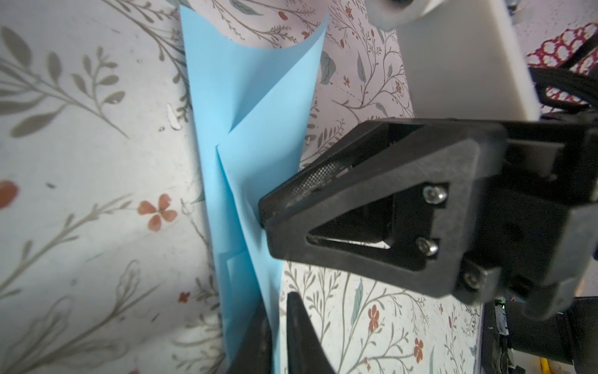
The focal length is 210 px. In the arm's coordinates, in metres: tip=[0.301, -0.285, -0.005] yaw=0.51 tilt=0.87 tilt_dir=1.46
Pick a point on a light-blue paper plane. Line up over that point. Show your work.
Light-blue paper plane: at (252, 86)
Where the gripper would land: (269, 301)
Gap right in the picture: about -0.012 m
Gap up in the picture: about 0.103 m
Picture right, in the arm's axes = (cos(yaw), sin(yaw)) = (cos(0.51), sin(0.51)) = (0.873, 0.488)
Picture up, in the arm's axes = (-sin(yaw), cos(yaw)) = (-0.488, 0.873)
Move = gap right * picture right + gap up * picture up = -0.012 * (0.873, 0.488) + 0.103 * (-0.488, 0.873) = (-0.061, 0.084) m
New position = tip + move = (0.301, -0.285) + (-0.061, 0.084) = (0.240, -0.201) m
Length of the move = sqrt((-0.061)^2 + 0.084^2) = 0.104 m
Lined up before the move (within 0.02 m)? 0.104 >= 0.02, so no
